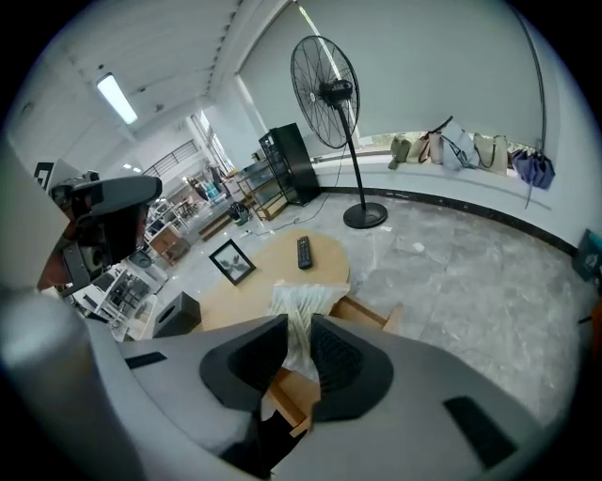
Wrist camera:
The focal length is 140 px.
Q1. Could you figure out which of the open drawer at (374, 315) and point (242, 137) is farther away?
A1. I'd go with point (242, 137).

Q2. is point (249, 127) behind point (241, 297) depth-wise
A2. yes

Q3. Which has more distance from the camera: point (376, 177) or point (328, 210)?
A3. I think point (328, 210).

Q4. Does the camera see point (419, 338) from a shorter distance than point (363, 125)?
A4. yes

